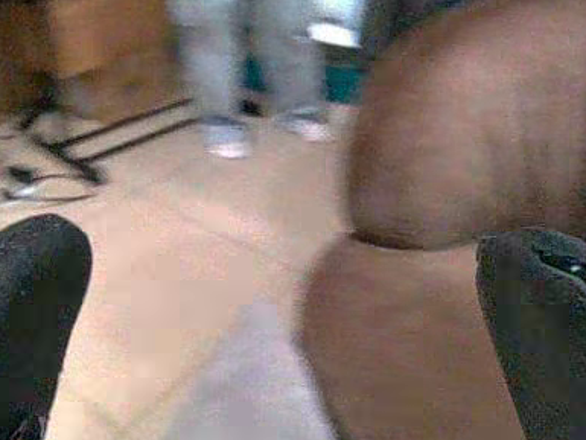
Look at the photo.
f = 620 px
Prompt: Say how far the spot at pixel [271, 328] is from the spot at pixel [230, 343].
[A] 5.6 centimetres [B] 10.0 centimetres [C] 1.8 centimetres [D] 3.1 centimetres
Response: A

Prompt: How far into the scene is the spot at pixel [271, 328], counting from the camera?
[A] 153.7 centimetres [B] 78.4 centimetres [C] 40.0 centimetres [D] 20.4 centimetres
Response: B

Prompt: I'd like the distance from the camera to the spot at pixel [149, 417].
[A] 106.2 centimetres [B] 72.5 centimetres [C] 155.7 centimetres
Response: A

